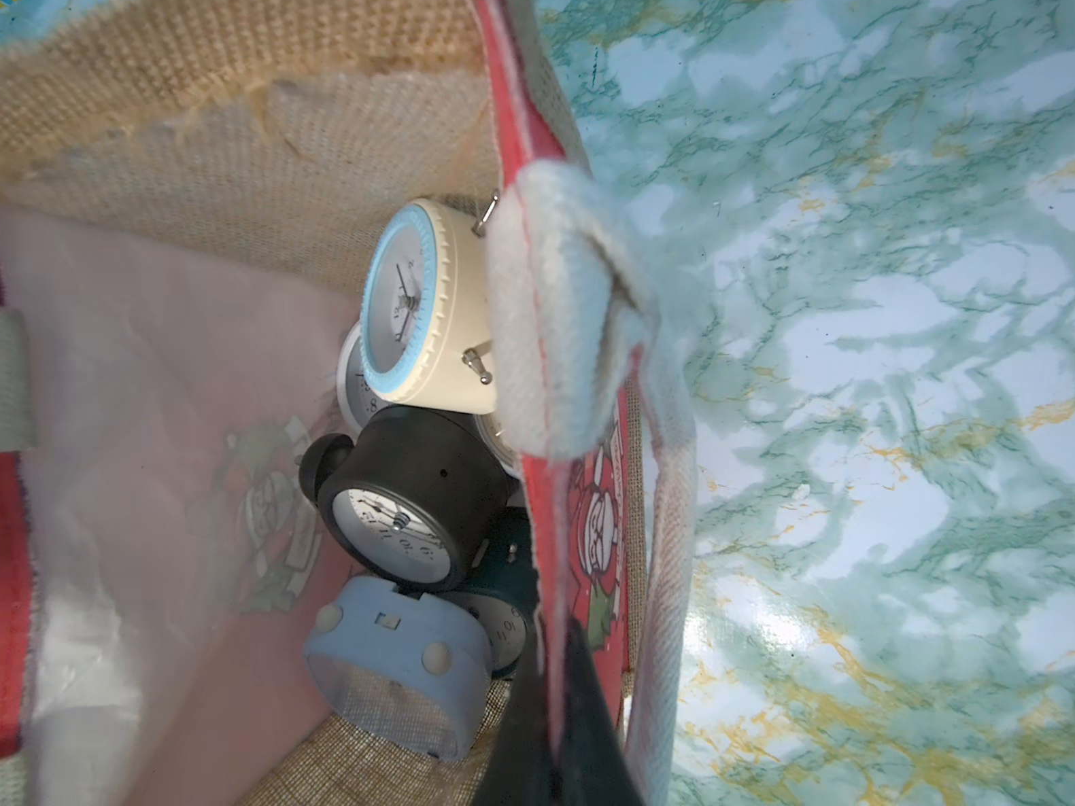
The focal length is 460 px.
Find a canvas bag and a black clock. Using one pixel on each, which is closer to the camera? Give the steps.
Canvas bag: at (232, 124), depth ≈ 10.8 cm
Black clock: at (409, 493), depth ≈ 20.9 cm
Depths: 10.8 < 20.9
Closer: canvas bag
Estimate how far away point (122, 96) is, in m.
0.096
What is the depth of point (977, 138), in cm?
24.9
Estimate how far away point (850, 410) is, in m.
0.265
